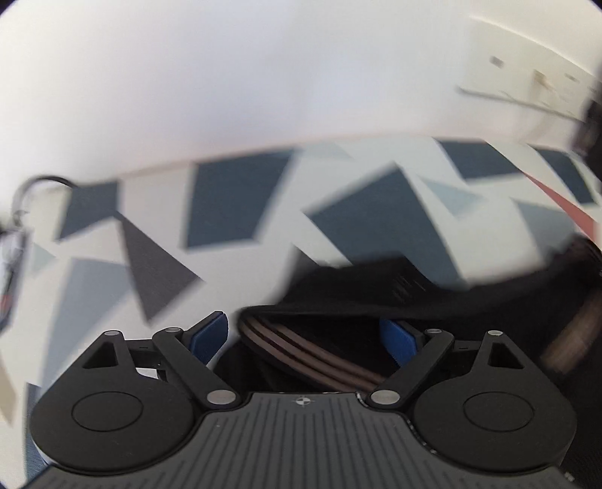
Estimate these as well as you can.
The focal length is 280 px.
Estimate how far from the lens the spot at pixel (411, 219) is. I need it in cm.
21.5
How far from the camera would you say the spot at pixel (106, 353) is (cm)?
7.5
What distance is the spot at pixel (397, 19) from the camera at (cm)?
18.9
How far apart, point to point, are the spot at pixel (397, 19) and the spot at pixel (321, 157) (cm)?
16.5
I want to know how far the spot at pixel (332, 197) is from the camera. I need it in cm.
23.3
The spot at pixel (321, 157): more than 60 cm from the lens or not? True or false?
false
